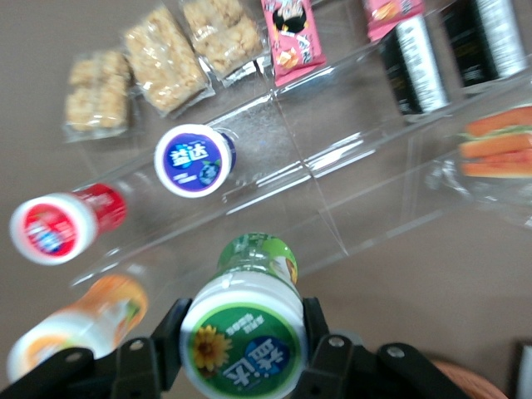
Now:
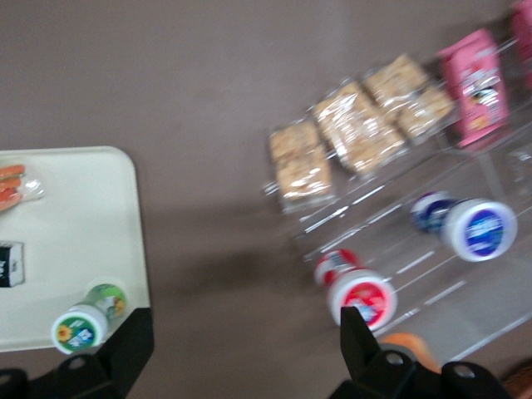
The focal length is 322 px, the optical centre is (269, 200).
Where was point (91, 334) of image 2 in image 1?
out of view
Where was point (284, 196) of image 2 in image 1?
[67, 124]
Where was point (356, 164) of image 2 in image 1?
[154, 97]
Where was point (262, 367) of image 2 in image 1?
hidden
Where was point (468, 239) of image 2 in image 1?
[171, 167]
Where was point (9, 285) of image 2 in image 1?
out of view
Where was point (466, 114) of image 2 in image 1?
[272, 46]
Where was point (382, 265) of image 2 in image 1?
[207, 223]
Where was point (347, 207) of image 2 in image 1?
hidden
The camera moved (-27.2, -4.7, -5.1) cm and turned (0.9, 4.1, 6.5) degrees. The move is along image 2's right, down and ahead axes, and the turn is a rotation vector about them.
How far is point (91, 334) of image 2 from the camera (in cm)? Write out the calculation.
Same point in image 1: out of view, so can't triangulate
Depth ≈ 36.2 cm
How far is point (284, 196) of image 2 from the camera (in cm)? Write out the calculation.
Same point in image 1: (67, 124)
Lens distortion: small
Corrected for the turn = (67, 124) rotated by (-0.9, -4.1, -6.5) degrees = (27, 151)
Disparity in x = 27 - 284 = -257 px
Pixels from centre = 27 - 269 = -242 px
Depth = (focal length × move right - pixels from centre × move ahead) / disparity = (322 × (-27.2) - (-242) × (-5.1)) / (-257) = (-8758.4 - 1234.2) / (-257) = -9992.6 / (-257) = 38.9 cm
